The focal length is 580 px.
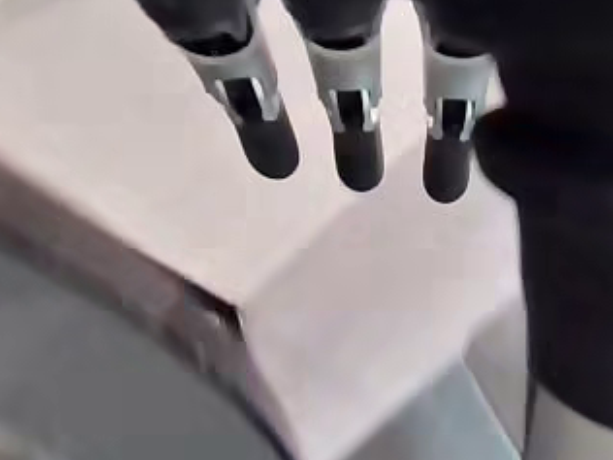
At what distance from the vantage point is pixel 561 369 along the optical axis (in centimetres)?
6.7

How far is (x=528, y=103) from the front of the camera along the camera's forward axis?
0.192 ft

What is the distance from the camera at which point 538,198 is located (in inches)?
2.34

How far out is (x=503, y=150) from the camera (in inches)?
2.50

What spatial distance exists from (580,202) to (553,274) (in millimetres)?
10

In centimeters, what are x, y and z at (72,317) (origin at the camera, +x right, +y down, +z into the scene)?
(-6.3, 2.5, 18.3)

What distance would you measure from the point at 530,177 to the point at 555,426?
3.4 cm

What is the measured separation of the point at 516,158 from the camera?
61mm

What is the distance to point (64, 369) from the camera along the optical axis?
19.0 cm

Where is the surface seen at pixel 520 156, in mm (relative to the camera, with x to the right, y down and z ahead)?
(23, -8, 61)

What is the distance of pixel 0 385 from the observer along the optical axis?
0.195m

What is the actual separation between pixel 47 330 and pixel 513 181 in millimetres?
158

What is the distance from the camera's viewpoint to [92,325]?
0.183 m

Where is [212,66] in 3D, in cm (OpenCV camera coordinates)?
(-2.0, -3.7, 14.8)

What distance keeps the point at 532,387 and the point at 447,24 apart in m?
0.048

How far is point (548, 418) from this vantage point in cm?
7.2

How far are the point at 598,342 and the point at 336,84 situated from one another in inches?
4.56
